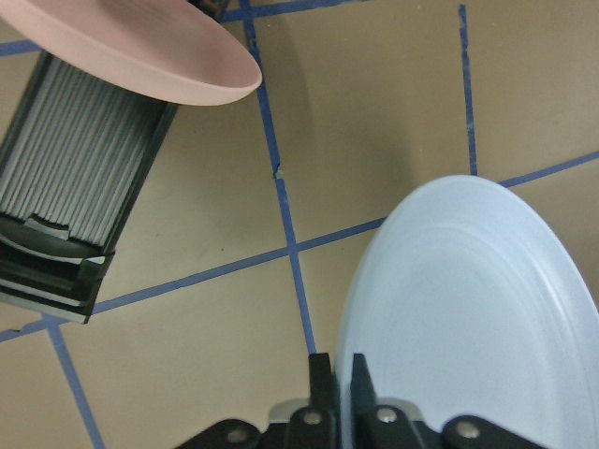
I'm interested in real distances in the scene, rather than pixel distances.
how far away is the spot at pixel x=515, y=55 from the spot at pixel x=344, y=143
0.226m.

how far away is the spot at pixel x=19, y=371 from the spot at pixel x=102, y=270
0.128m.

how far away is the spot at pixel x=536, y=254 from the spot at pixel x=487, y=67
0.339m.

distance camera the spot at pixel x=228, y=405
0.457m.

How do the spot at pixel x=102, y=270 and the spot at pixel x=515, y=55 compare, which is closer to the camera?
The spot at pixel x=102, y=270.

